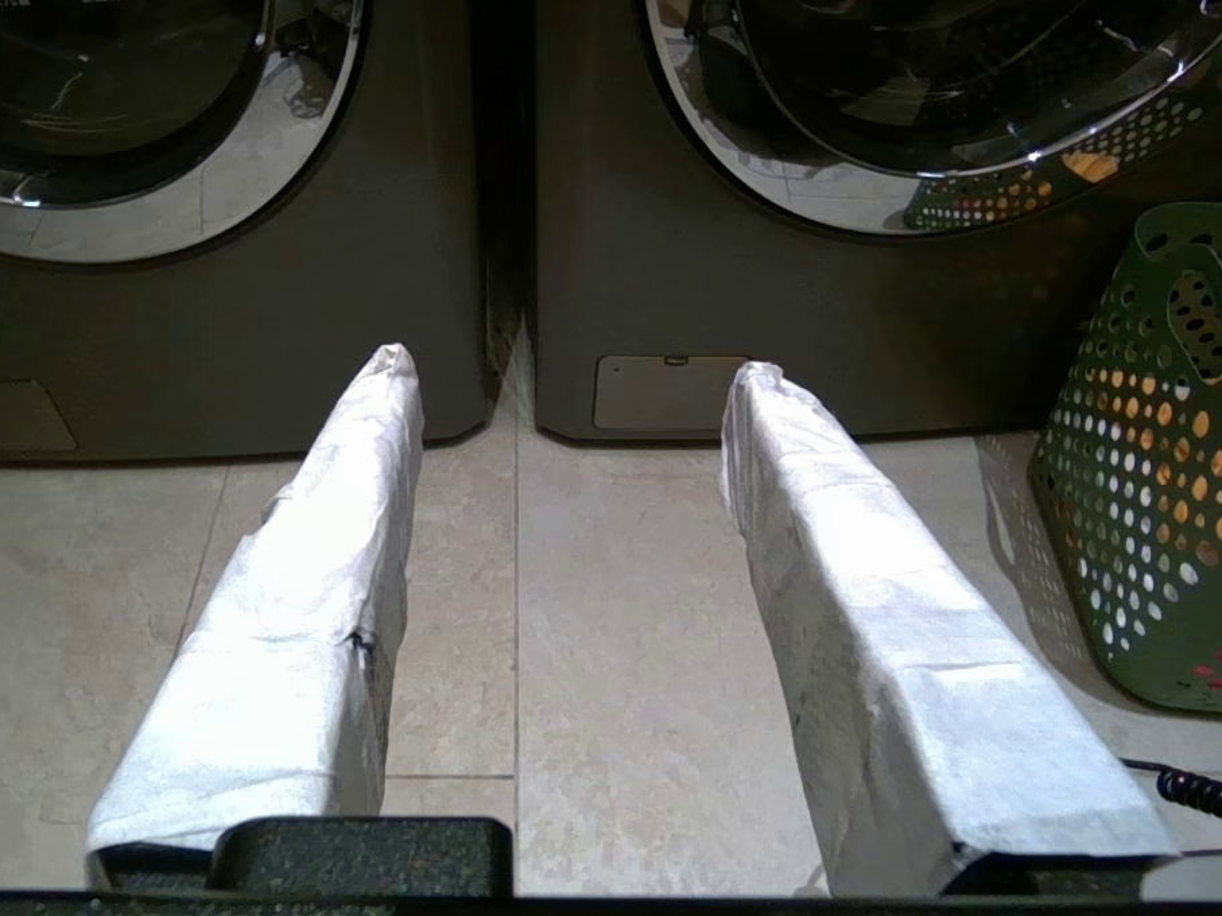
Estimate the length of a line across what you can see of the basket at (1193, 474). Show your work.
Actual size ≈ 45.2 cm
Edges: (1193, 202), (1193, 711)
Apparent size = 711 − 202 = 509 px
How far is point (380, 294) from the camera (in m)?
0.849
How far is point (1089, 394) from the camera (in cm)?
82.1
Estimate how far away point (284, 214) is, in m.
0.768
